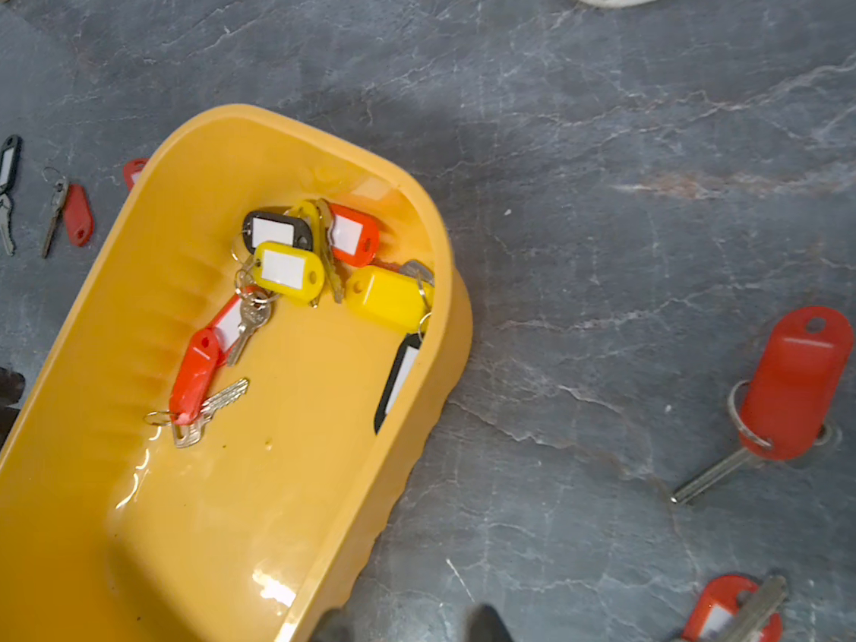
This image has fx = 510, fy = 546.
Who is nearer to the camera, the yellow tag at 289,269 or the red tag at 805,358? The red tag, it seems.
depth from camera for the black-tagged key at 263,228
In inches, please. 10.0 in, roughly.
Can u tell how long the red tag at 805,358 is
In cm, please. close to 4.9 cm
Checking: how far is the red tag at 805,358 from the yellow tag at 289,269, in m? Around 0.203 m, point to point.
